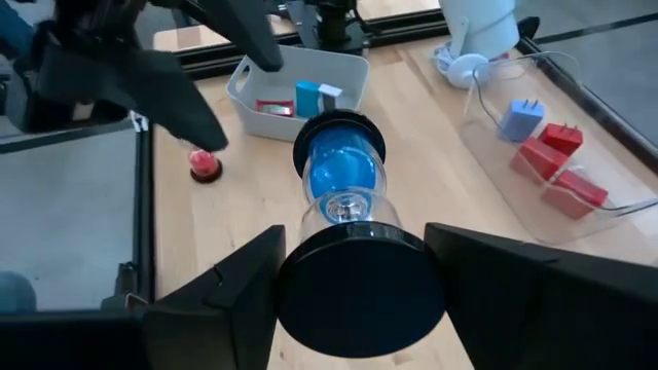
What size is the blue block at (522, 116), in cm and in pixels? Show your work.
True span ≈ 6.3 cm
Edge pixels: (510, 140), (531, 101)
Apparent span = sqrt((531 - 510)^2 + (140 - 101)^2) = 44 px
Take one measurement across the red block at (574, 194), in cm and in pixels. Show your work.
True span ≈ 5.2 cm
Edge pixels: (563, 213), (585, 179)
Apparent span = sqrt((585 - 563)^2 + (213 - 179)^2) = 40 px
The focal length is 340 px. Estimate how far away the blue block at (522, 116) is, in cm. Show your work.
Depth = focal length * true span / apparent span = 340 * 6.3 / 44 = 48.7 cm
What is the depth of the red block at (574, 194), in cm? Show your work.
Depth = focal length * true span / apparent span = 340 * 5.2 / 40 = 44.2 cm
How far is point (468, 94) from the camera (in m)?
0.599
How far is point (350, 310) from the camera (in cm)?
8.8
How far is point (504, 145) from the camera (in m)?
0.528
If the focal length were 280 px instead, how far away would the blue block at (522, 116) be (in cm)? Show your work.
Depth = focal length * true span / apparent span = 280 * 6.3 / 44 = 40.1 cm
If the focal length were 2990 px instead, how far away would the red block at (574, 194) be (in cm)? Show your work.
Depth = focal length * true span / apparent span = 2990 * 5.2 / 40 = 388.7 cm
